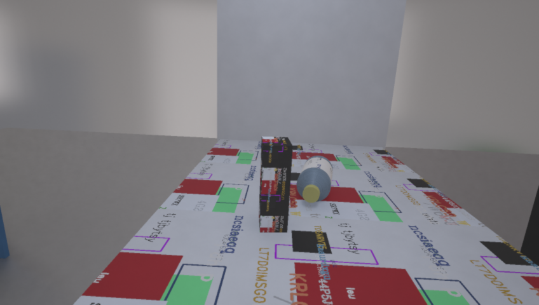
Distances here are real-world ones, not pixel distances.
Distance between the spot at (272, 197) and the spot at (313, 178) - 13.2 centimetres
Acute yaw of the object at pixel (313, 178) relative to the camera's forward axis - 13 deg
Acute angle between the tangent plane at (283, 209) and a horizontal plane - 90 deg
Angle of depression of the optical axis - 15 deg
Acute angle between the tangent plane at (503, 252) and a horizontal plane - 0 deg
